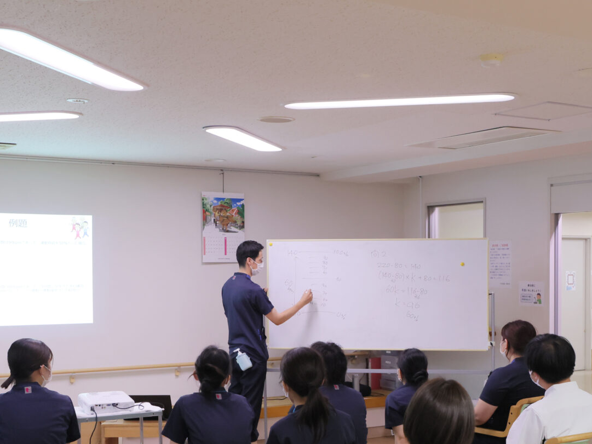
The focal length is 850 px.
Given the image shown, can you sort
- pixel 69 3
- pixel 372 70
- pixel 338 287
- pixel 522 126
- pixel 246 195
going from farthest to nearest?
pixel 246 195, pixel 338 287, pixel 522 126, pixel 372 70, pixel 69 3

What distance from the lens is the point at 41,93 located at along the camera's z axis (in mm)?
4658

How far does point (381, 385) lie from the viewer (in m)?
7.98

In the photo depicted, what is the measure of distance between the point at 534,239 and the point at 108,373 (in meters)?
3.87

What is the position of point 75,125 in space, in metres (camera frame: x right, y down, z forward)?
(-1.42, -0.61, 5.67)

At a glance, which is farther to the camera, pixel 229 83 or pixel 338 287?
pixel 338 287

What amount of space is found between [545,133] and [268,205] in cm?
300

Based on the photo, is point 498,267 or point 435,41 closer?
point 435,41

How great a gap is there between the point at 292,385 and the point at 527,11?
5.47 feet

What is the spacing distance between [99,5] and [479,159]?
14.4 feet

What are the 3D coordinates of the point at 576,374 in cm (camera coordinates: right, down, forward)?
(350, 189, 1035)

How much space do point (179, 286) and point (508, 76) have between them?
4.32m

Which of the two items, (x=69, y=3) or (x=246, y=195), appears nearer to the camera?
(x=69, y=3)

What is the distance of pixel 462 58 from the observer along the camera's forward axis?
3.90 meters

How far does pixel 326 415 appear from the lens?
326cm

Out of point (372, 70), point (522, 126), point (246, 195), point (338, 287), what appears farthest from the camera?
point (246, 195)

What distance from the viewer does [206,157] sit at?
7.30 meters

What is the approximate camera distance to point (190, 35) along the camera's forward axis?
11.7ft

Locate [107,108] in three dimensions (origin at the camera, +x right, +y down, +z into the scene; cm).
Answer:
(-108, -64, 509)

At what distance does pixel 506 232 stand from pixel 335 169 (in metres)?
1.76

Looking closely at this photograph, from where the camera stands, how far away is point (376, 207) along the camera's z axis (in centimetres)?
889

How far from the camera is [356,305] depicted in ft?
22.5

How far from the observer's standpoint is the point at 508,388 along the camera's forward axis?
14.7ft
